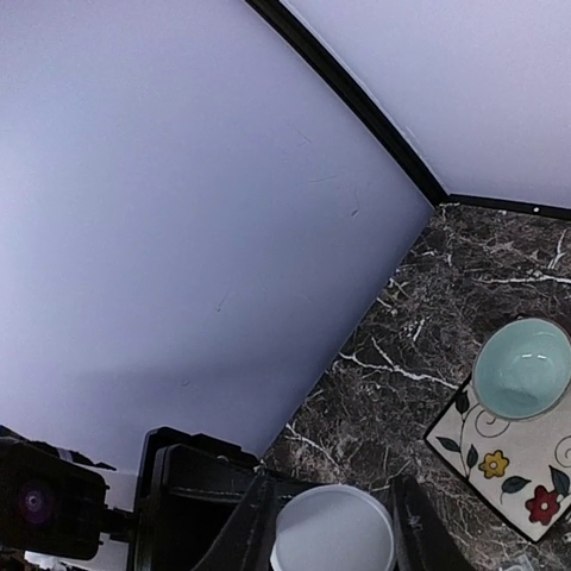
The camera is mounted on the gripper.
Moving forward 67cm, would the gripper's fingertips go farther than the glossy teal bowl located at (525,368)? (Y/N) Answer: Y
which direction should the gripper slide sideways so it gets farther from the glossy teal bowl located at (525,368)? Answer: Left
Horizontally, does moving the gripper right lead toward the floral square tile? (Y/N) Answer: Y
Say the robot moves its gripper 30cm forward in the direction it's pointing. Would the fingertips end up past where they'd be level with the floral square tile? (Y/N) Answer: Y
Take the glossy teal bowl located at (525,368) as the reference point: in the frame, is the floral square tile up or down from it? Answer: Down
